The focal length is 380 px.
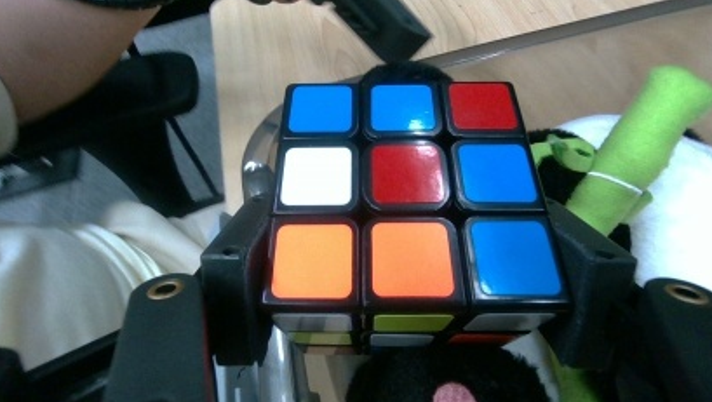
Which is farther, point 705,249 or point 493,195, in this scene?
point 705,249

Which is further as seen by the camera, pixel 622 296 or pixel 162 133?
pixel 162 133

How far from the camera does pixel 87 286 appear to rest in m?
0.24

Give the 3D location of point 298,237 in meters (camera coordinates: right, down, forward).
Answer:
(-0.012, 0.007, 0.077)

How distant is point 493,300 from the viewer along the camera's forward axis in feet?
0.23

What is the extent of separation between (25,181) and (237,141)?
1.09m

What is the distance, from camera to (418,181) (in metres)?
0.08

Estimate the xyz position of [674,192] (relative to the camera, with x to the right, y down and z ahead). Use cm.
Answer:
(11.9, -0.3, 13.8)

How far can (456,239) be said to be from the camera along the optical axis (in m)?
0.08

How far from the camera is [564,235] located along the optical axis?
0.07 meters

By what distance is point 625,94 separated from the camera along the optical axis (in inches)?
7.03

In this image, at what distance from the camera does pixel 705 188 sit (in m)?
0.14

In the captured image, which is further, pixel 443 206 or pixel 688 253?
pixel 688 253

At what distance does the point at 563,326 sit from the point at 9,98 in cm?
40.4

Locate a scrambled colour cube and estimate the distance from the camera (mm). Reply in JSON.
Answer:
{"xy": [406, 207], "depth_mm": 79}

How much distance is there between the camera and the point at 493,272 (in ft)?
0.24

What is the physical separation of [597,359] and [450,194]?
0.04 meters

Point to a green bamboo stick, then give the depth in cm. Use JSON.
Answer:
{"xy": [641, 143], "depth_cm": 9.9}

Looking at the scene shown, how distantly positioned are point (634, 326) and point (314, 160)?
68 millimetres
